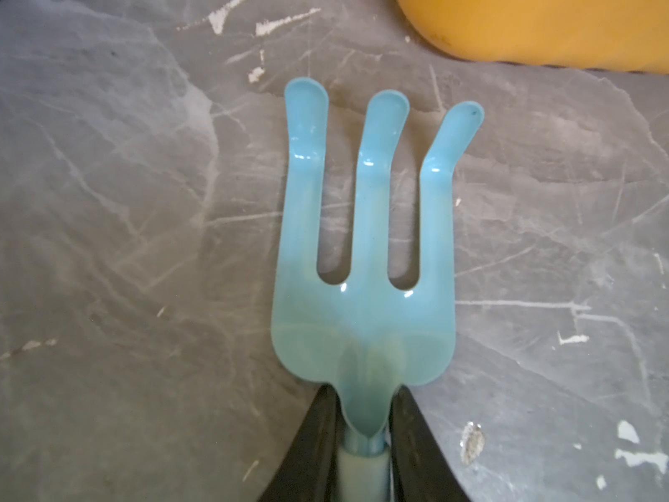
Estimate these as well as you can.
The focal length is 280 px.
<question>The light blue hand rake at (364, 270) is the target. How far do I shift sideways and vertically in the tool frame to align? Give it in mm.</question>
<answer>right: 2 millimeters, up: 34 millimeters</answer>
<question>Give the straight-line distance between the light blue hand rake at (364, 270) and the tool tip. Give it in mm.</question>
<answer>42 millimeters</answer>
